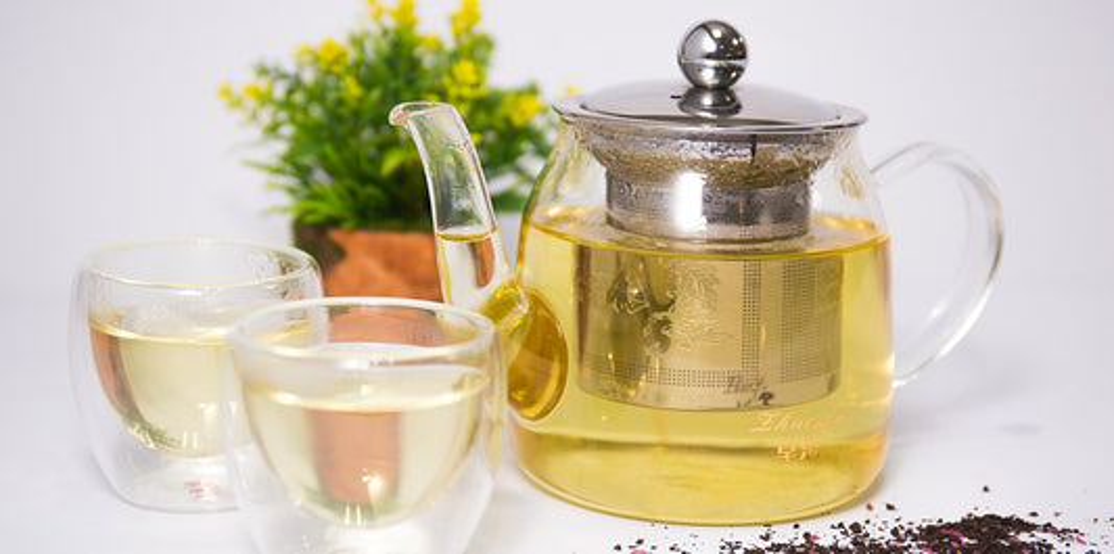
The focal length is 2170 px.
[request] How long is the teapot lid at pixel (709,97)?
[reply] At its longest, the teapot lid at pixel (709,97) measures roughly 3.6 inches.
[request] Determine the physical width of the glass teapot at pixel (697,293).
[reply] For the glass teapot at pixel (697,293), the width is 6.9 inches.
[request] I'm curious how wide the double-walled glass cup at pixel (364,425) is.
[reply] The double-walled glass cup at pixel (364,425) measures 3.0 inches across.
